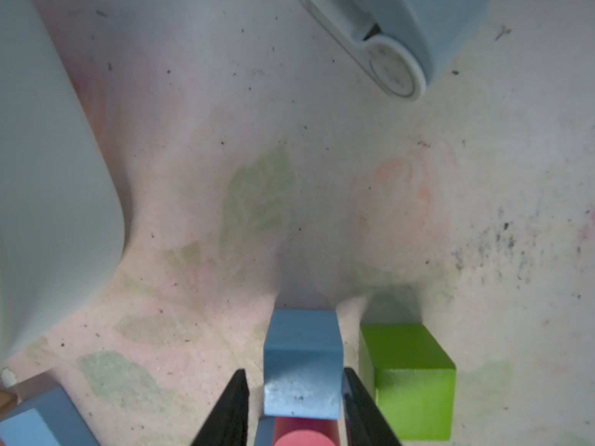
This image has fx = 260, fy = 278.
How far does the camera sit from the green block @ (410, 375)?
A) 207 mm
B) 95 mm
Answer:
B
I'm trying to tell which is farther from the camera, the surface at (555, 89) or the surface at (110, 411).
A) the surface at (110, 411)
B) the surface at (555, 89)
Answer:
A
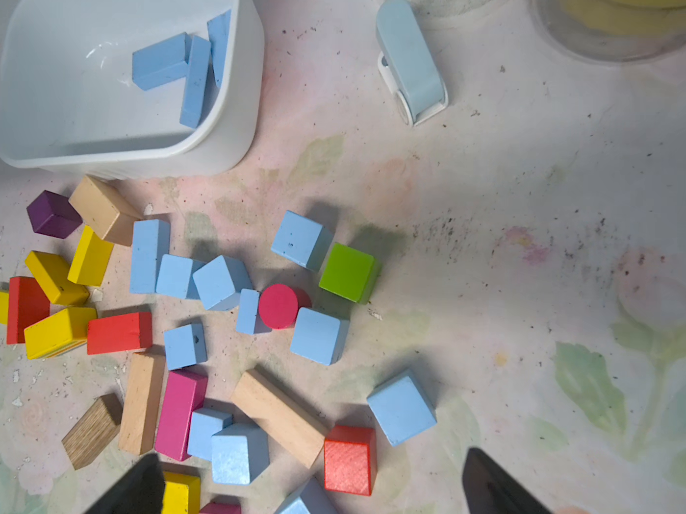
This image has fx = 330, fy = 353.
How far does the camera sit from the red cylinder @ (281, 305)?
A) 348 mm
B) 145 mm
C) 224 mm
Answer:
C
